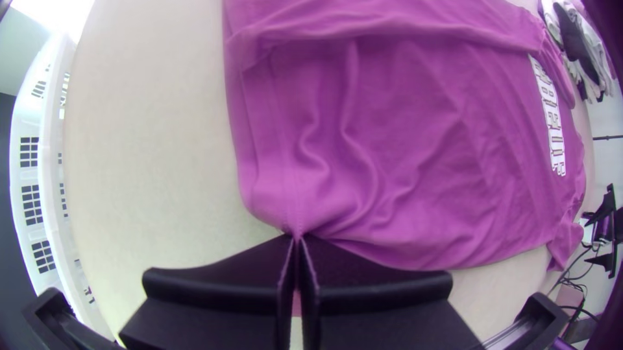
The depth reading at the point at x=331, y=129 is 15 cm.
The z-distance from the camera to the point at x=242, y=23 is 15 cm.
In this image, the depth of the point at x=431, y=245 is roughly 15 cm.
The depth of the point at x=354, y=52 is 14 cm.
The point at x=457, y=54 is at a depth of 15 cm.
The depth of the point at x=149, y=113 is 16 cm.
